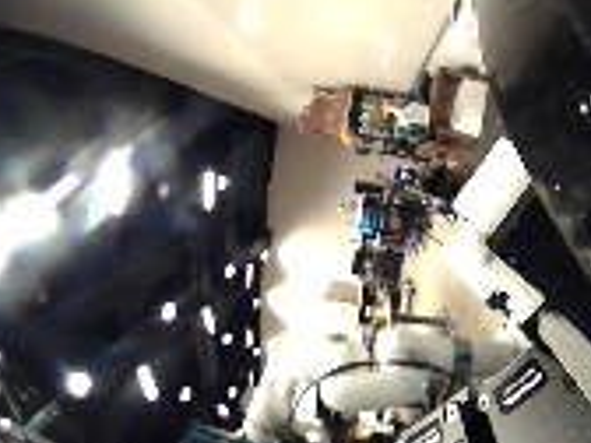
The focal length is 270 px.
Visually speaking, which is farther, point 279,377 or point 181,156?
point 181,156

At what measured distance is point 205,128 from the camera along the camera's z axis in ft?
14.581

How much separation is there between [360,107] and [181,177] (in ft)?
9.811

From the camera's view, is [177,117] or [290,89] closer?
[290,89]

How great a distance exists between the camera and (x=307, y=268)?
6181mm

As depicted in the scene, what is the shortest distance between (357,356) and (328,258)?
553.5cm

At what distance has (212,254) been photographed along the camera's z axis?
5104 mm

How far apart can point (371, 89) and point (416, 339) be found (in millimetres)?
2349

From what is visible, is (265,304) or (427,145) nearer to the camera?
(427,145)

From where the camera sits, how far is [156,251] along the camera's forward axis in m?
3.888

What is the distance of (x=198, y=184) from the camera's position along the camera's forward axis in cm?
456.3

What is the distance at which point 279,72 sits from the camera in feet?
7.907

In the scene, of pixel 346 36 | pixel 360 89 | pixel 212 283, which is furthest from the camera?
pixel 212 283

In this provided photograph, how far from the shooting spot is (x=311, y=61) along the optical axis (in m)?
1.967

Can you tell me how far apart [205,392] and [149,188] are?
396.1cm

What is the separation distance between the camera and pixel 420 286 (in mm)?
3816

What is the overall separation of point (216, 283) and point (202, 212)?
4.604 ft

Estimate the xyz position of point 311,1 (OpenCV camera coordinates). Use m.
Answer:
(-0.009, -1.105, 1.129)

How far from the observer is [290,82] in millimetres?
2686

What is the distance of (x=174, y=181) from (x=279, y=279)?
135.31 inches

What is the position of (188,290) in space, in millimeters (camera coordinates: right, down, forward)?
(-1865, 1134, 4571)

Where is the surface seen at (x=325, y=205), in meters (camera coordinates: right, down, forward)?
(0.644, -0.350, 5.976)

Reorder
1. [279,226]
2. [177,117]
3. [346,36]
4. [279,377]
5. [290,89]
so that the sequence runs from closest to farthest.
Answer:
[279,377] < [346,36] < [290,89] < [177,117] < [279,226]
